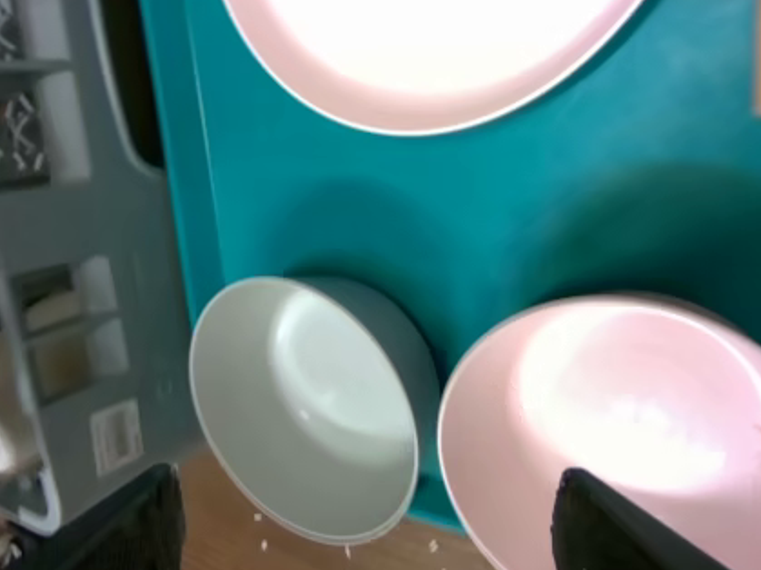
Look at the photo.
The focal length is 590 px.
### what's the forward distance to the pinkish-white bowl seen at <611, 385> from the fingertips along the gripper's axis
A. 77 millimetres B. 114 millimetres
B. 114 millimetres

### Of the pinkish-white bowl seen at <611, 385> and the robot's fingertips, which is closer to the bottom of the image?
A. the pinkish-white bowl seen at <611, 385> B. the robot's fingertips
B. the robot's fingertips

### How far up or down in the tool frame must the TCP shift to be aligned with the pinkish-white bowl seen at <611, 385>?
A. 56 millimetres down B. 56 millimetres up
A. 56 millimetres down

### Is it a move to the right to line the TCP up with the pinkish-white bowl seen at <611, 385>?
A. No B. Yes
B. Yes

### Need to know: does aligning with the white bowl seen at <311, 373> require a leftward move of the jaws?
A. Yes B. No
A. Yes

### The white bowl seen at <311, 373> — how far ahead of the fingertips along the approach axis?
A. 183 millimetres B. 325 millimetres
A. 183 millimetres

